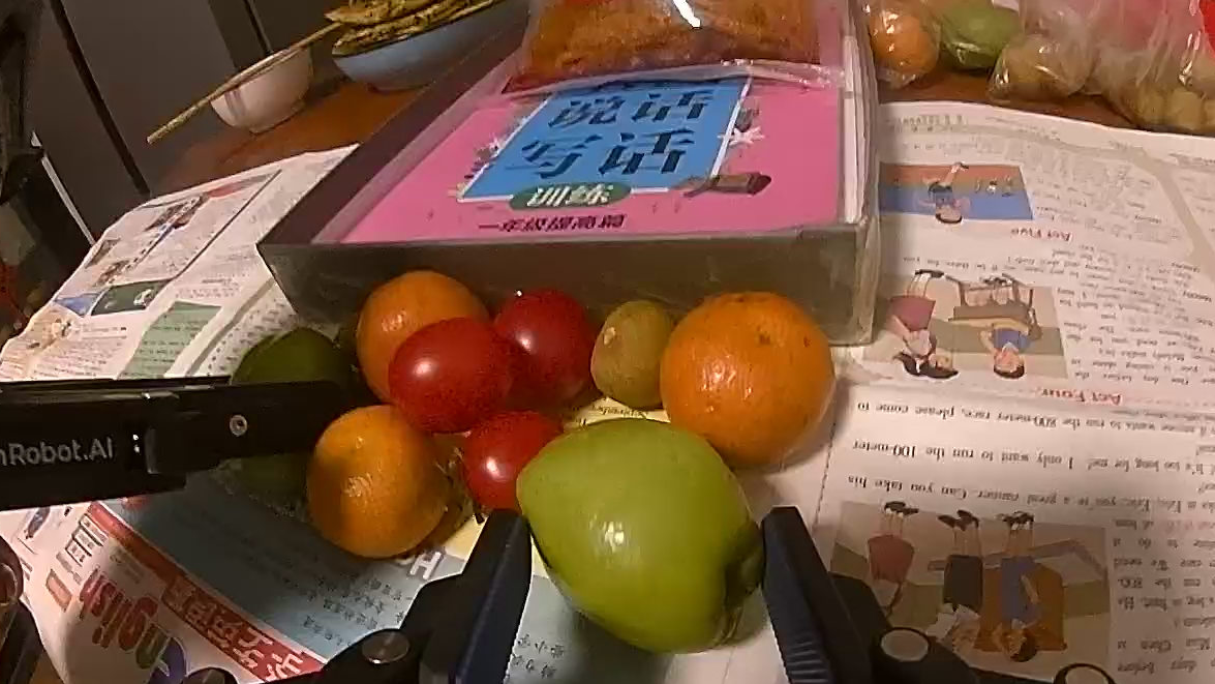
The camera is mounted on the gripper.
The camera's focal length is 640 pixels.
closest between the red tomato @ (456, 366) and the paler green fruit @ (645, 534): the paler green fruit
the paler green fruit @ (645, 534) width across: 3.8cm
